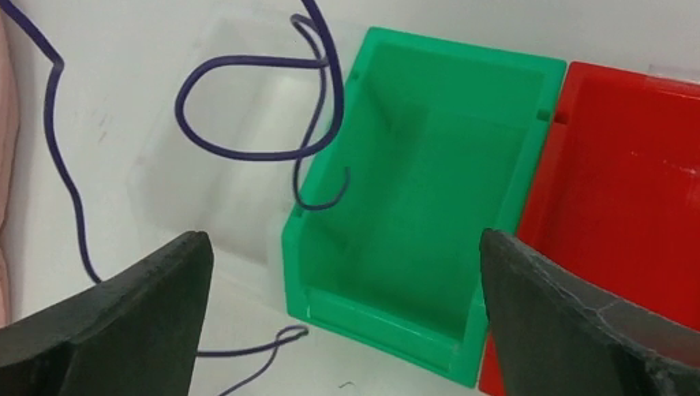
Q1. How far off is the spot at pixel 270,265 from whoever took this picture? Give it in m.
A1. approximately 0.408 m

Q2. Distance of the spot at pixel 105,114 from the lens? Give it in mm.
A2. approximately 509 mm

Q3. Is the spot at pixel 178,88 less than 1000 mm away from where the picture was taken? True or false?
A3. true

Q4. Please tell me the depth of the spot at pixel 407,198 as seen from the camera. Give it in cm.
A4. approximately 39.8 cm

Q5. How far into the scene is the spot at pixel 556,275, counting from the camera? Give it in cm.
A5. approximately 10.9 cm

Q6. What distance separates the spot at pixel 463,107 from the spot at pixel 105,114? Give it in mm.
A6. approximately 312 mm

